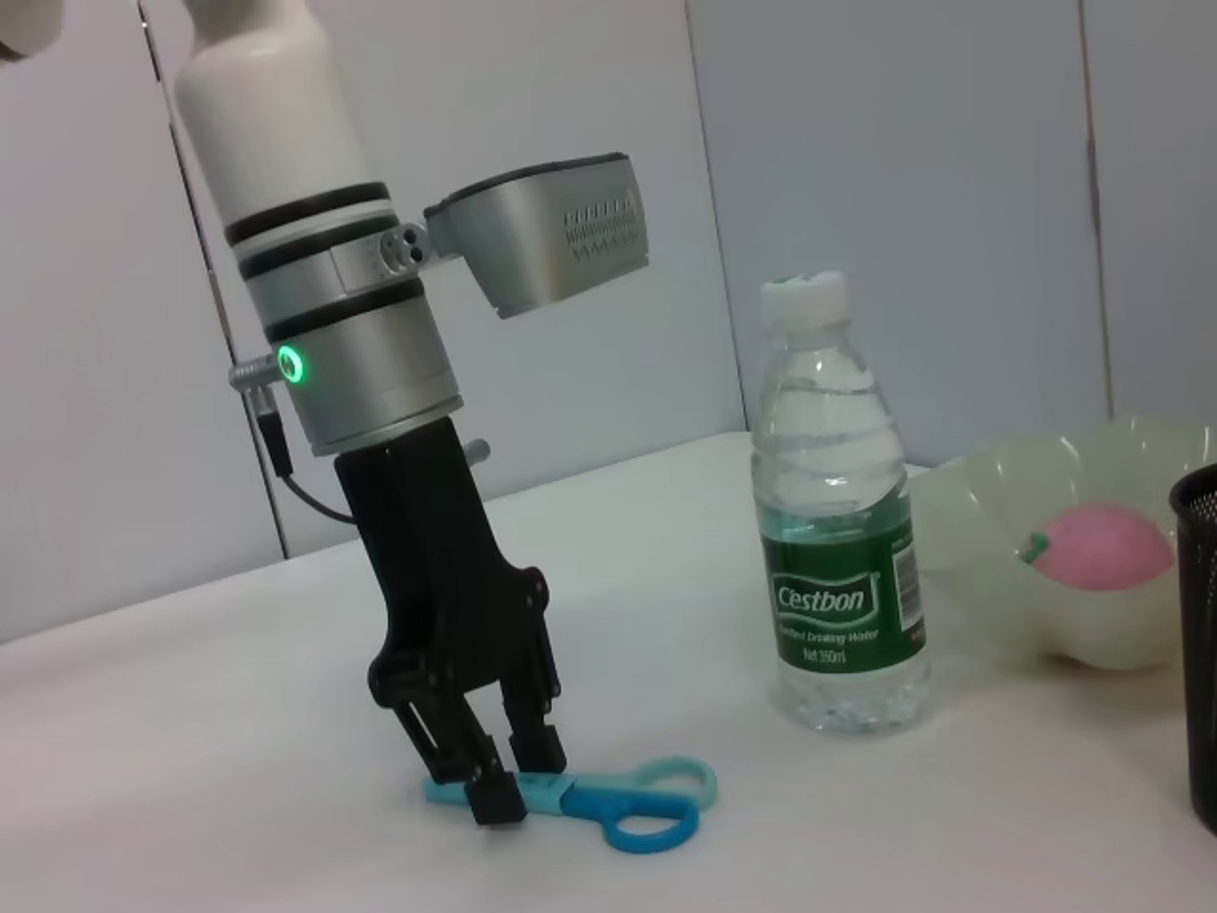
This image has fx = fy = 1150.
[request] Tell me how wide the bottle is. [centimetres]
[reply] Around 5.7 cm.
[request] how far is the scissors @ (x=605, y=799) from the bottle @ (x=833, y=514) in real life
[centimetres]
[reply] Around 13.5 cm.
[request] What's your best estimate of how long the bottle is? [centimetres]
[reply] Around 17.8 cm.
